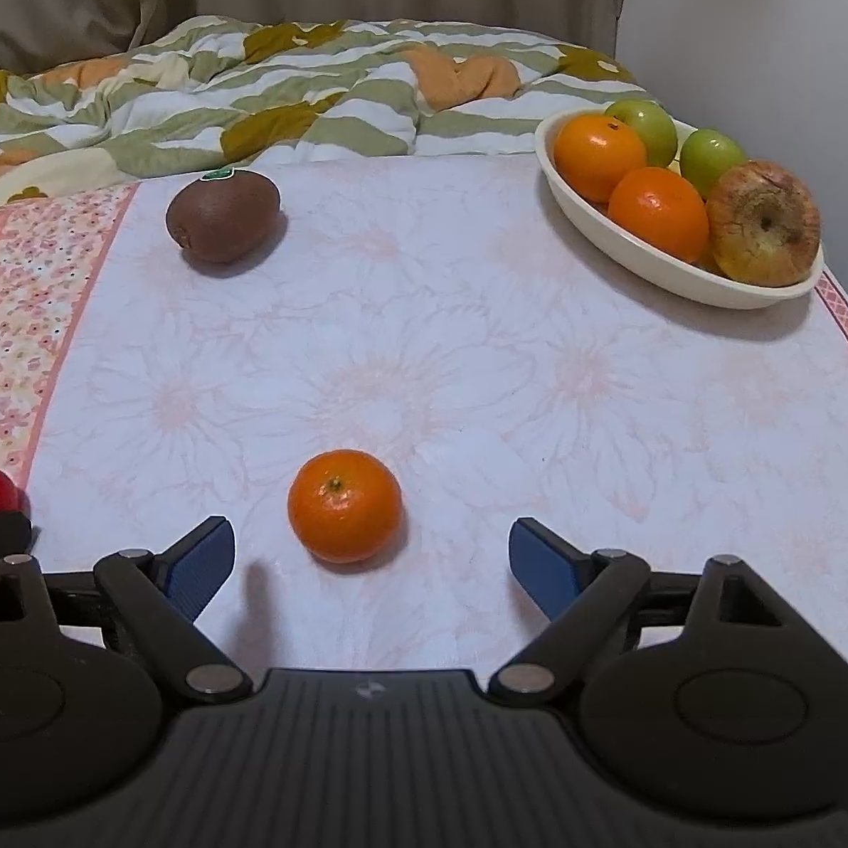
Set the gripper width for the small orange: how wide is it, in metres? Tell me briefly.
The small orange measures 0.037 metres across.
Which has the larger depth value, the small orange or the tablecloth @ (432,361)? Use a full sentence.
Ranking the small orange and the tablecloth by depth, the farther comes out as the tablecloth.
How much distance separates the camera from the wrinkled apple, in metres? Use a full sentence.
Along the camera's viewing axis, the wrinkled apple is 0.208 metres out.
